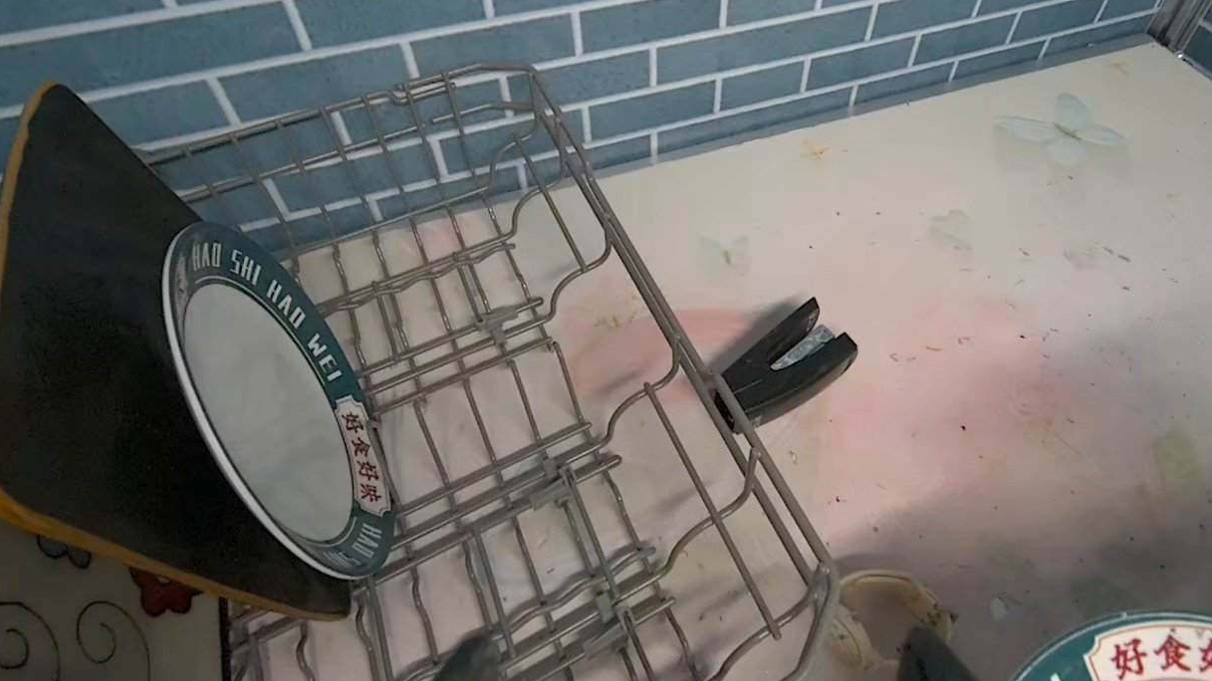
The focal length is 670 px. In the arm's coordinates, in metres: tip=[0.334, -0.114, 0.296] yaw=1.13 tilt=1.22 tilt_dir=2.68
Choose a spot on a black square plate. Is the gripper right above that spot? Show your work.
Black square plate: at (76, 325)
Spot straight below the gripper: below the picture
Gap right in the picture ≈ -0.231 m
Gap up in the picture ≈ 0.129 m
Picture right, in the arm's axes = (cos(yaw), sin(yaw)) = (cos(1.13), sin(1.13)) = (0.427, 0.904)
Picture up, in the arm's axes = (-sin(yaw), cos(yaw)) = (-0.904, 0.427)
Move = gap right × picture right + gap up × picture up = -0.231 × (0.427, 0.904) + 0.129 × (-0.904, 0.427) = (-0.215, -0.154) m
Target = tip + move = (0.334, -0.114) + (-0.215, -0.154) = (0.119, -0.268) m
Length of the move = √((-0.215)² + (-0.154)²) = 0.264 m
Lined up (within 0.02 m)? 0.264 ≥ 0.02, so no
